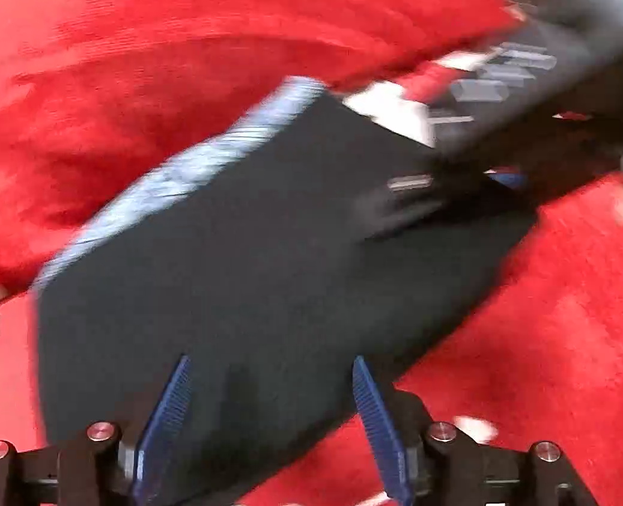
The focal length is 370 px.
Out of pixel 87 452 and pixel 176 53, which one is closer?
pixel 87 452

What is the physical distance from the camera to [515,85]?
83 millimetres

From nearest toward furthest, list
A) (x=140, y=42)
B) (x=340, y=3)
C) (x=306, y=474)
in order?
1. (x=306, y=474)
2. (x=140, y=42)
3. (x=340, y=3)

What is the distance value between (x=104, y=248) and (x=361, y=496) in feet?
0.723

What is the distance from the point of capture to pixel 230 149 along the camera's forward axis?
0.235m

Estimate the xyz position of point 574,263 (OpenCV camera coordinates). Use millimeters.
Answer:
(187, 6, 214)

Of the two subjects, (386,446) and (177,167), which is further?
(177,167)

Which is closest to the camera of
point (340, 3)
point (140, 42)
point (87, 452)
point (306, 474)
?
point (87, 452)

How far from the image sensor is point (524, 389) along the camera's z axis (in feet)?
0.608

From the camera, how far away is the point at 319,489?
7.05 inches

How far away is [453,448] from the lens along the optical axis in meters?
0.070

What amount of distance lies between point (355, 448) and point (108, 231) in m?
0.206

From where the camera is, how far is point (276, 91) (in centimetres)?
29.4

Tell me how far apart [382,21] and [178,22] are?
172mm

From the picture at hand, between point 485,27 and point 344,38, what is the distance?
19.3 centimetres

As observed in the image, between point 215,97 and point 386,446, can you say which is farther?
point 215,97

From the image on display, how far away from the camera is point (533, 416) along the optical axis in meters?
0.176

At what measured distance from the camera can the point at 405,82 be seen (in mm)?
342

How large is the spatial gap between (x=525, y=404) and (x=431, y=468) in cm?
15.7

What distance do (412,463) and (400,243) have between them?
0.118 m

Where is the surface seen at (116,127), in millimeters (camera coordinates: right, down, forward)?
(-149, -99, 247)

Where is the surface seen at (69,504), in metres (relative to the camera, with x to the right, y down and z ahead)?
(-0.044, 0.047, 0.046)

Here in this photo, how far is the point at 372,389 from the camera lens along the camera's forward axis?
9.7 cm
